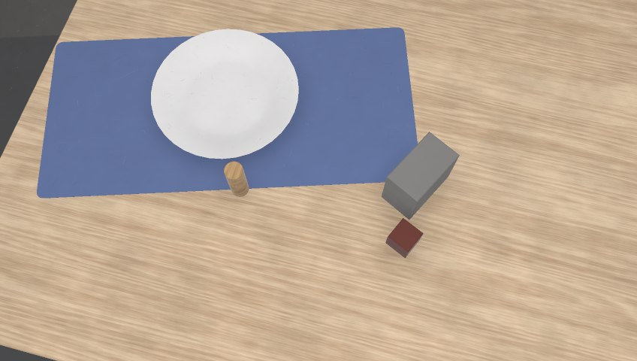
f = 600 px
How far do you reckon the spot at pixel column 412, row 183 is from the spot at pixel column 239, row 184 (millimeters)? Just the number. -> 246
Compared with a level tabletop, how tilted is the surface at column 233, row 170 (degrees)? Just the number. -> 0
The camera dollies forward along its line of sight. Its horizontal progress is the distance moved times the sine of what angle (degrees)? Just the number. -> 21
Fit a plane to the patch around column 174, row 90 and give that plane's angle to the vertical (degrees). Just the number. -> 67
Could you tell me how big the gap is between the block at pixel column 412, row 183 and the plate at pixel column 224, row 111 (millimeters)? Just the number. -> 179
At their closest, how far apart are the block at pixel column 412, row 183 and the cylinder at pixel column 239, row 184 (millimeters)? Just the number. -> 201
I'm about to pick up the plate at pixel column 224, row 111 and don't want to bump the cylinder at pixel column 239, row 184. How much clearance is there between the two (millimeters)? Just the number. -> 28
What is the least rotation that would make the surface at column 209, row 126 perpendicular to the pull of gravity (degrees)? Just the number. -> 0
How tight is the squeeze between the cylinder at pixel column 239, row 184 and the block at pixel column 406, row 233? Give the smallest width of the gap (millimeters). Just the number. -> 220
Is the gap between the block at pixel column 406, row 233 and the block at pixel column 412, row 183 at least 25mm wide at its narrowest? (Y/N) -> N
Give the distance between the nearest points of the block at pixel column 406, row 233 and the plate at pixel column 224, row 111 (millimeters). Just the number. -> 226
